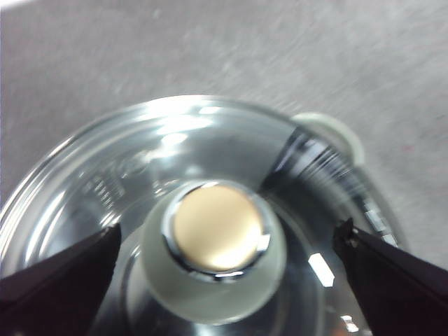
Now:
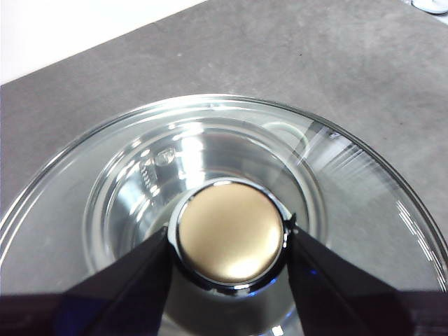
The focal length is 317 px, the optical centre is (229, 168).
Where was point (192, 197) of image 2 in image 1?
moved
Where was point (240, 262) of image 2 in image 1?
moved
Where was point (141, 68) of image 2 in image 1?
[106, 28]
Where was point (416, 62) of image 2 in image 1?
out of view
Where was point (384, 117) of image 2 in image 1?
[419, 108]
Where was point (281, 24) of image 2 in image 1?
out of view
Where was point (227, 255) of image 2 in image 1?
moved
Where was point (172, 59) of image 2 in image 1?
[148, 18]
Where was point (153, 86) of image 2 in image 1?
[121, 53]
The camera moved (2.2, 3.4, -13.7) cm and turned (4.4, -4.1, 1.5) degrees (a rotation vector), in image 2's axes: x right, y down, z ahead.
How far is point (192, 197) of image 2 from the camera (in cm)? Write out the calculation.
Match in image 1: it moved, so can't triangulate
Depth ≈ 11.2 cm
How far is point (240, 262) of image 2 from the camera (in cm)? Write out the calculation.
Match in image 1: it moved, so can't triangulate
Depth ≈ 9.9 cm
